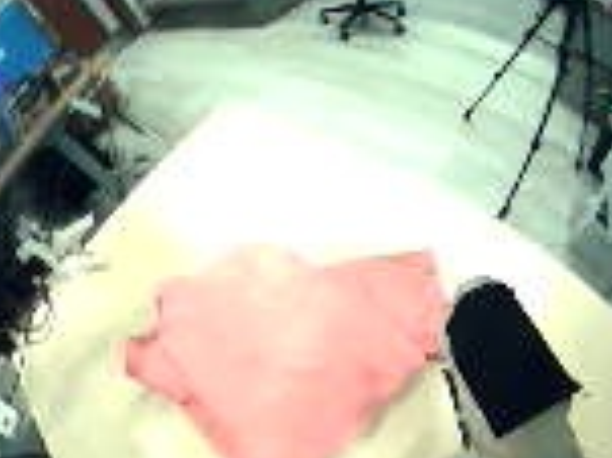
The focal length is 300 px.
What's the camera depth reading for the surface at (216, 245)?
around 46.9 centimeters
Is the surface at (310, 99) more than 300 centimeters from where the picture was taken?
no
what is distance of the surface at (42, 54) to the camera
around 114.5 centimeters
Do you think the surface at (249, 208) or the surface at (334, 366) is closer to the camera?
the surface at (334, 366)
